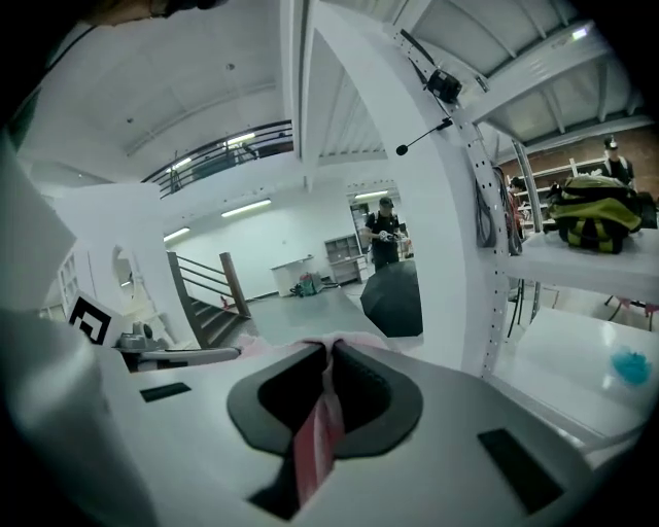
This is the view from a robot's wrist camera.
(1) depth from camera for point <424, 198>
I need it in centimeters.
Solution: The camera is 39.6 cm from point <424, 198>.
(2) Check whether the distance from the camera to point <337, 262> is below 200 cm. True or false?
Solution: False.
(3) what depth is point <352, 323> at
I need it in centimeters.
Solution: Somewhere near 167.2 cm.
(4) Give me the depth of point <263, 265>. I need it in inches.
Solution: 144.0 in or so.
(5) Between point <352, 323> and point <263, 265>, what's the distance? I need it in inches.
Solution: Close to 111.6 in.
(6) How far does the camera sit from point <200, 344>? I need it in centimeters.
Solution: That's 122.7 cm.
